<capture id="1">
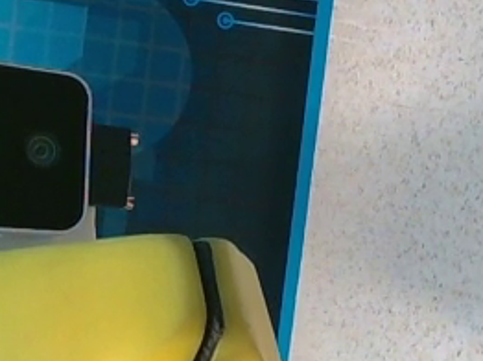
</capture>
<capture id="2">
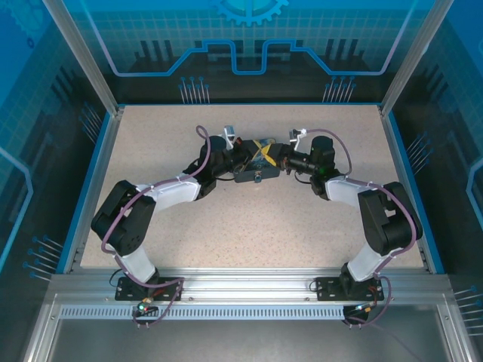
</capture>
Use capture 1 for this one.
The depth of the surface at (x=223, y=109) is 30.2 inches.
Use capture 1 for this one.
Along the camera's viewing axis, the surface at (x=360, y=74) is 23.9 inches out.
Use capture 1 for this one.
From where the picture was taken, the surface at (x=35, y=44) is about 28.5 inches away.
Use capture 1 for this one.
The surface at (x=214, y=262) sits 3.9 inches from the camera.
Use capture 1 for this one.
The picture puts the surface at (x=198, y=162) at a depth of 30.1 inches.
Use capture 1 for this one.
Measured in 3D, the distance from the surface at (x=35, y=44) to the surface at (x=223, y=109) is 8.0 inches.
